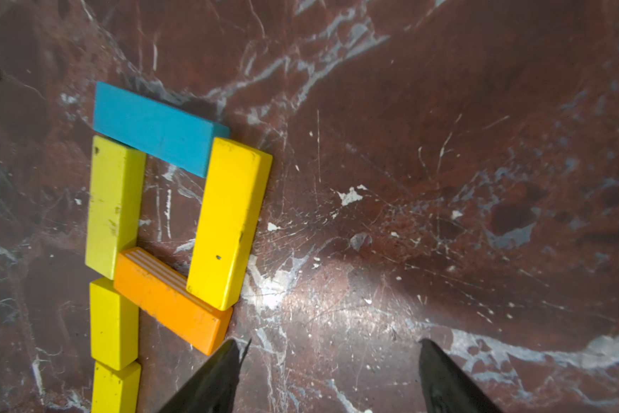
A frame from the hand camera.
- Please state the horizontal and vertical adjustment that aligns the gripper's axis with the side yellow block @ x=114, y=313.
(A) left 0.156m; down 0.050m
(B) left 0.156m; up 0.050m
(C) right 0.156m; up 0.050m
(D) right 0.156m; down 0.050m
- A
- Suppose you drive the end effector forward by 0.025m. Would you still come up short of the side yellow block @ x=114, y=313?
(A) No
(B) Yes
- B
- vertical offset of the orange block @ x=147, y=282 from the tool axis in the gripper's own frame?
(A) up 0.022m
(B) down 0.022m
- B
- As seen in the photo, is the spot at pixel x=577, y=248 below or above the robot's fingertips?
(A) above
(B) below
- A
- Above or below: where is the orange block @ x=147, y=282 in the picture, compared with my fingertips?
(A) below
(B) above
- B
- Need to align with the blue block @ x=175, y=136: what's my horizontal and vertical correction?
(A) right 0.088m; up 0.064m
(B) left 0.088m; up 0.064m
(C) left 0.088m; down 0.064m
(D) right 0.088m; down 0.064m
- B
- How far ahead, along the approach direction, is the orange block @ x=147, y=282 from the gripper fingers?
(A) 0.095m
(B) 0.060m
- B
